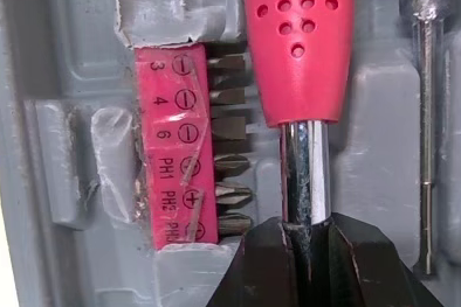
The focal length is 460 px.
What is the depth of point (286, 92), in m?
0.092
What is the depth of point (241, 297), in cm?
6.9
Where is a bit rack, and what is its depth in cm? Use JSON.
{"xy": [176, 145], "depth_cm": 10.5}
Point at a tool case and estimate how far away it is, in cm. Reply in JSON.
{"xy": [0, 88], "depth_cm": 10.4}
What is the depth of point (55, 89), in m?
0.110
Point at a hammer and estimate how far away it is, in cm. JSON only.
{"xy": [297, 7], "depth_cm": 8.8}
